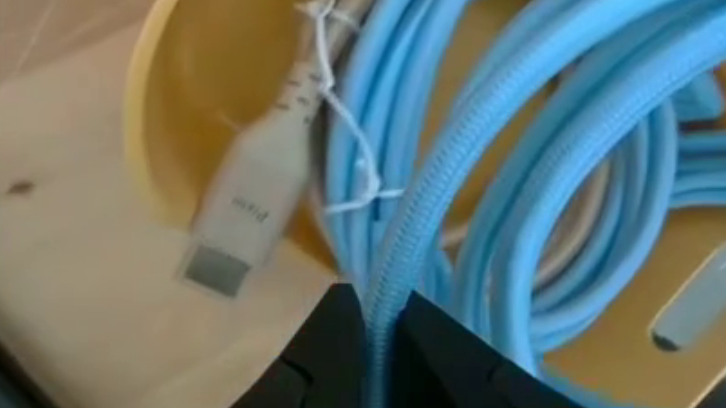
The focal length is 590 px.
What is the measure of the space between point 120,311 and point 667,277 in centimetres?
18.8

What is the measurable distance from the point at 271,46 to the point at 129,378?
0.127m

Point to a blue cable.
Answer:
(526,107)

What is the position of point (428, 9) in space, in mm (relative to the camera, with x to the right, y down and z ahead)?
(15, -45, 136)

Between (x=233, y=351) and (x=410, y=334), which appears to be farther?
(x=233, y=351)

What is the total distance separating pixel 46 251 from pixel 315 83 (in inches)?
4.22

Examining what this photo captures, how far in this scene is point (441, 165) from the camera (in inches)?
3.61

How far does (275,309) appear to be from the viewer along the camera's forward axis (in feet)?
0.701

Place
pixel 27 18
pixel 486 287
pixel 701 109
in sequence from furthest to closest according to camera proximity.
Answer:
pixel 701 109 > pixel 27 18 > pixel 486 287

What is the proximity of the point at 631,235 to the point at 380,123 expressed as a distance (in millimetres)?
91

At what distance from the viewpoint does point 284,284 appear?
0.210m

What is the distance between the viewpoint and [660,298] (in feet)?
0.686

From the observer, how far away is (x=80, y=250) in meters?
0.179

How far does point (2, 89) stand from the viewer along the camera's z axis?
15.5cm

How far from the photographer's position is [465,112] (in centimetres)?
9.1

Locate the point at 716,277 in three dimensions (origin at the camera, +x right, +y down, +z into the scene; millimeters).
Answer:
(118, 25, 206)

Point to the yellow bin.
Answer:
[165,107]

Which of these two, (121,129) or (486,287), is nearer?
(486,287)

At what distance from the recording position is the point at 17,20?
0.150 metres
